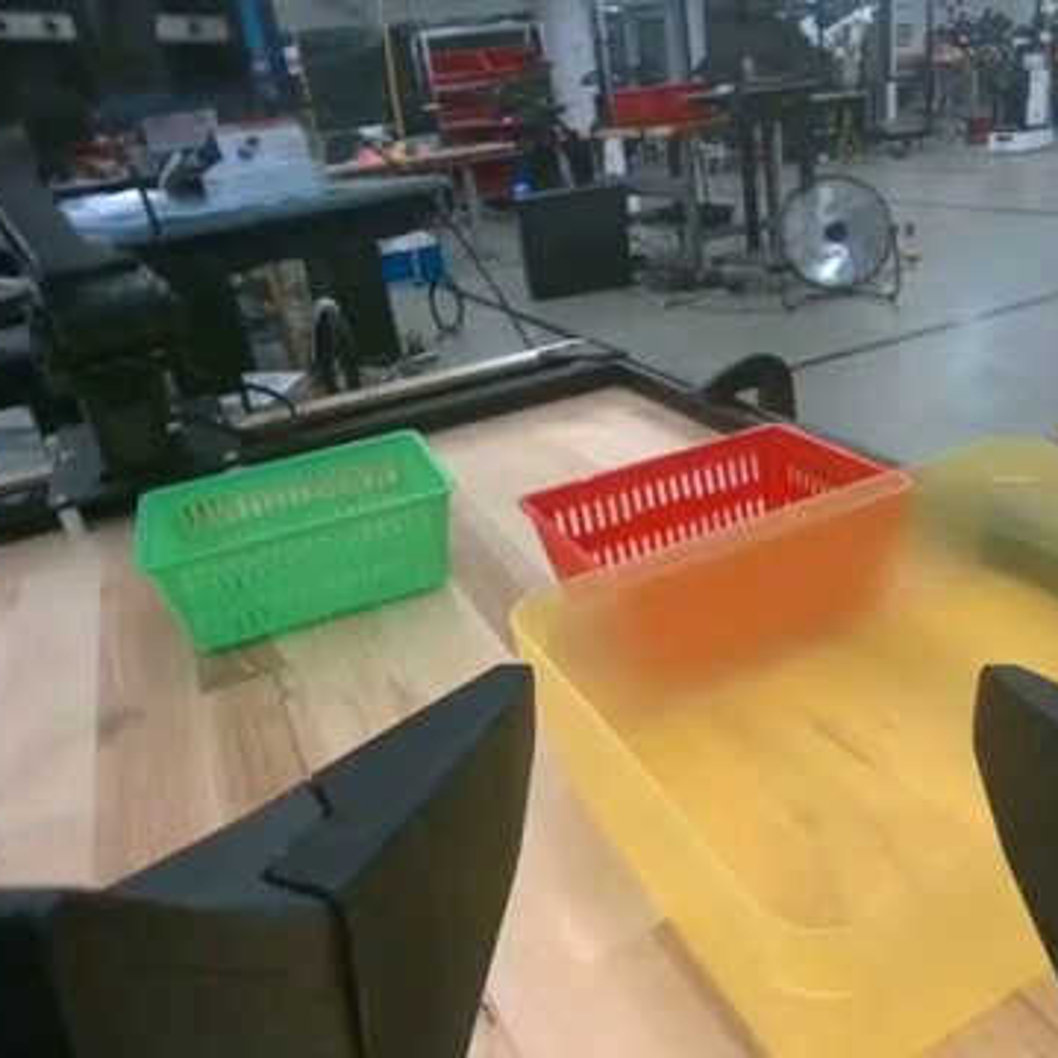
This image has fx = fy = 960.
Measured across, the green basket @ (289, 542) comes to 14 cm.
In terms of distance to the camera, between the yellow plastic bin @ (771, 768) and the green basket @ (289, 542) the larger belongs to the green basket.
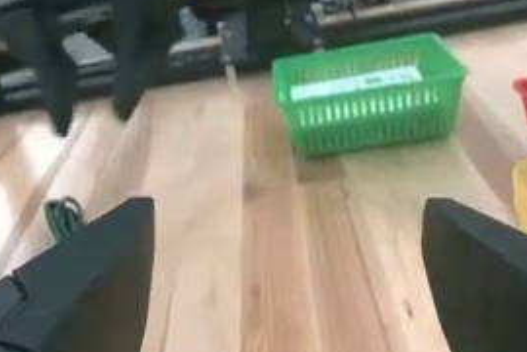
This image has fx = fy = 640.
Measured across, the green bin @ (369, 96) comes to 14 cm.
